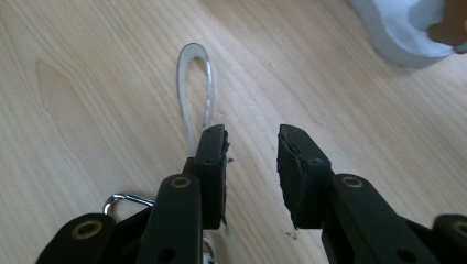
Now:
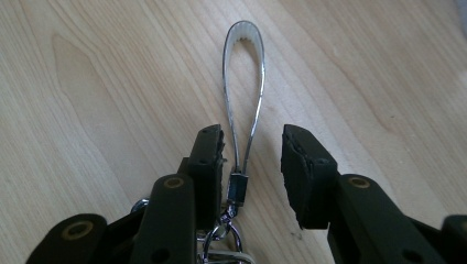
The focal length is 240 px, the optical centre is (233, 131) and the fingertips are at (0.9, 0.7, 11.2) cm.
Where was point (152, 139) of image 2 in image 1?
[122, 144]
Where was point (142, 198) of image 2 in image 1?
[113, 195]
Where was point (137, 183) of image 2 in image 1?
[109, 182]
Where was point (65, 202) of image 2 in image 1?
[46, 204]
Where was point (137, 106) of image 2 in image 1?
[109, 117]
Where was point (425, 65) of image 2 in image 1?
[345, 72]
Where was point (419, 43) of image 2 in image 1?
[338, 55]
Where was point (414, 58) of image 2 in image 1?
[336, 67]
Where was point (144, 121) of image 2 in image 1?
[116, 129]
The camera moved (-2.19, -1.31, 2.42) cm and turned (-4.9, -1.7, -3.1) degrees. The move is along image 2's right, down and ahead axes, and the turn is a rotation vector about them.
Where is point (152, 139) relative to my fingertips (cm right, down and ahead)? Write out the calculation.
In image 1: (122, 144)
Lens distortion: small
With the camera's turn undone = (122, 144) rotated by (4.9, 1.7, 3.1) degrees = (131, 118)
Disparity in x = 131 - 152 = -21 px
Pixels from centre = 131 - 233 = -102 px
Depth = (focal length × move right - pixels from centre × move ahead) / disparity = (240 × (-2.19) - (-102) × 2.42) / (-21) = (-525.6 - (-246.84)) / (-21) = -278.76 / (-21) = 13.3 cm
Right of the camera = (x - centre x) × depth / focal length = (152 - 233) × 13.3 / 240 = -4.5 cm
Down from the camera = (y - centre y) × depth / focal length = (139 - 131) × 13.3 / 240 = 0.4 cm
Offset = (right, down, depth) - fingertips = (-4.5, 0.4, 13.3) - (0.9, 0.7, 11.2) = (-5.4, -0.3, 2.1) cm
Between the fingers? no
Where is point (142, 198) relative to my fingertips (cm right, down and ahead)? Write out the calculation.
In image 1: (113, 195)
Lens distortion: small
With the camera's turn undone = (113, 195) rotated by (4.9, 1.7, 3.1) degrees = (121, 167)
Disparity in y = 167 - 198 = -31 px
Pixels from centre = 167 - 131 = 36 px
Depth = (focal length × move down - pixels from centre × move ahead) / disparity = (240 × (-1.31) - 36 × 2.42) / (-31) = (-314.4 - 87.12) / (-31) = -401.52 / (-31) = 13.0 cm
Right of the camera = (x - centre x) × depth / focal length = (142 - 233) × 13.0 / 240 = -4.9 cm
Down from the camera = (y - centre y) × depth / focal length = (198 - 131) × 13.0 / 240 = 3.6 cm
Offset = (right, down, depth) - fingertips = (-4.9, 3.6, 13.0) - (0.9, 0.7, 11.2) = (-5.8, 2.9, 1.8) cm
Between the fingers? no
